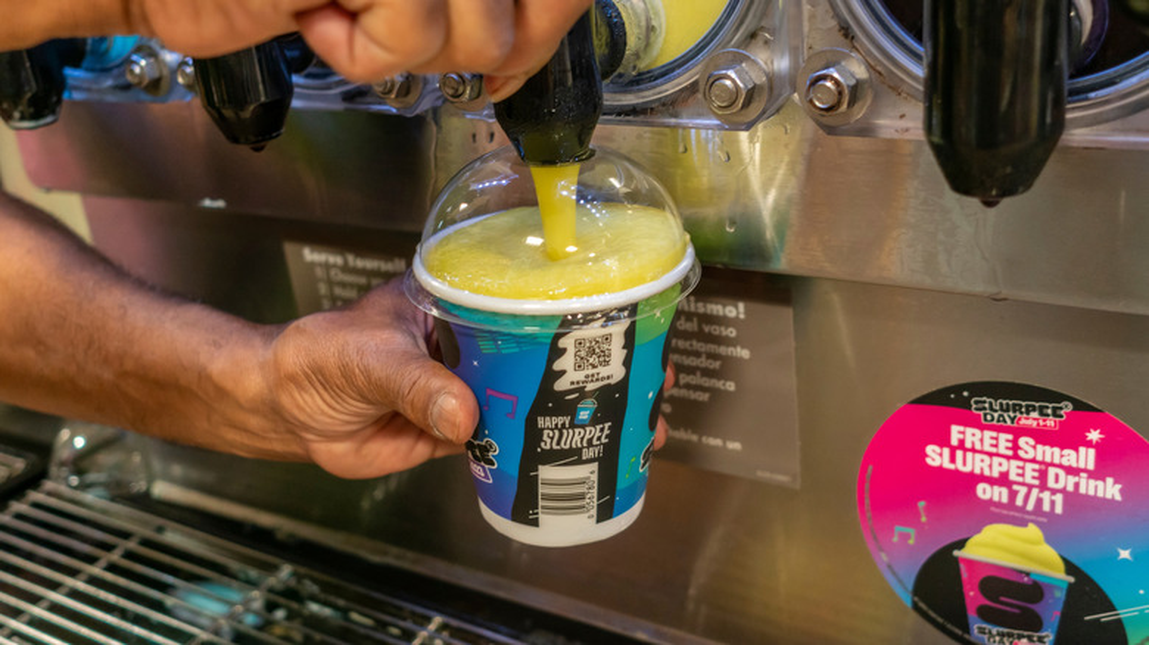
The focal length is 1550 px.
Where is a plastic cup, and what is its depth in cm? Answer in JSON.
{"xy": [557, 339], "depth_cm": 52.4}
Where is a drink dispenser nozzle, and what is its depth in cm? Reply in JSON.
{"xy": [251, 90], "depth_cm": 57.2}
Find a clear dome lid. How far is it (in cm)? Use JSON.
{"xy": [553, 236], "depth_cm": 53.3}
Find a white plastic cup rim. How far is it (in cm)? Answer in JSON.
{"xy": [553, 305], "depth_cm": 51.5}
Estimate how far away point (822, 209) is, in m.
0.561
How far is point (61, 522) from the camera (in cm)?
77.3
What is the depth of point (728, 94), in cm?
54.2
